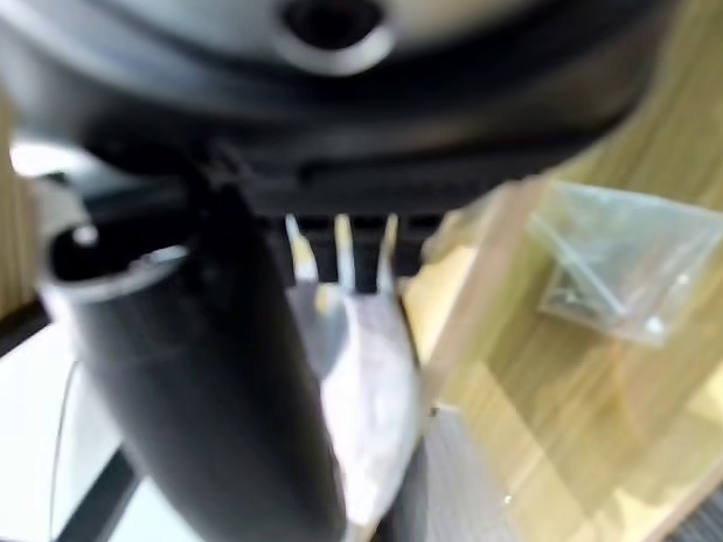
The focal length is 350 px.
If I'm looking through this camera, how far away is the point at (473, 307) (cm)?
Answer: Approx. 11.8 centimetres
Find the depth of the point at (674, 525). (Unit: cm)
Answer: Approx. 21.8 centimetres
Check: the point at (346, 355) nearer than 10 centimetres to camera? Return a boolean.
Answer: False
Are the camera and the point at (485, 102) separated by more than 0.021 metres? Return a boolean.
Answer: True
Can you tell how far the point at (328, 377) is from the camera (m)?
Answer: Approx. 0.184 metres
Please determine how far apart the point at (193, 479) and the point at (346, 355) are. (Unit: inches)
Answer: Approx. 4.2 inches
